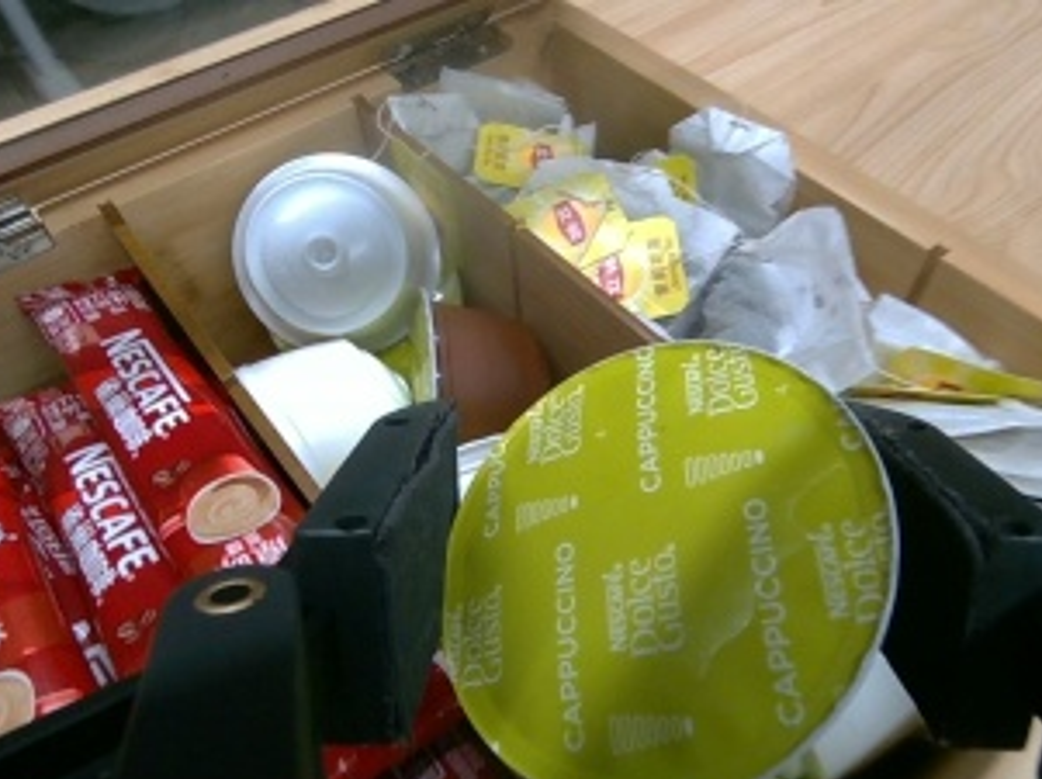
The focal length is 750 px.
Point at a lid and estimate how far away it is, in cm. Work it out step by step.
Location: (669, 579)
Opposite edges: (448, 578), (894, 578)
Apparent size = 894 − 448 = 446 px
True size ≈ 4.5 cm
Depth = focal length × true size / apparent size = 750 × 4.5 / 446 = 7.6 cm
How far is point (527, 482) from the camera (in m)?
0.08
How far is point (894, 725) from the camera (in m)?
0.13
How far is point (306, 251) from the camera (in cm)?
17.2
